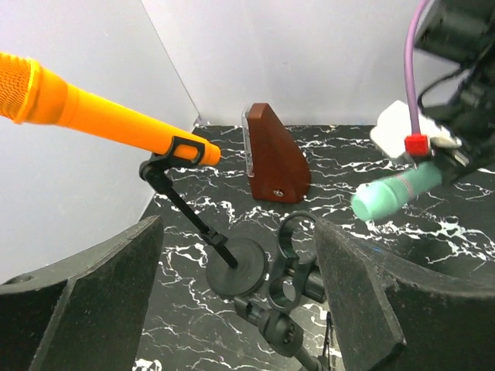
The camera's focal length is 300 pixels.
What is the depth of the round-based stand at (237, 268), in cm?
54.6
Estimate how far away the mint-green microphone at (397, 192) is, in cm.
39.4
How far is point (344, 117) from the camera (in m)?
0.709
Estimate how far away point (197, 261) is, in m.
0.588
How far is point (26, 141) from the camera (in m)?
0.488
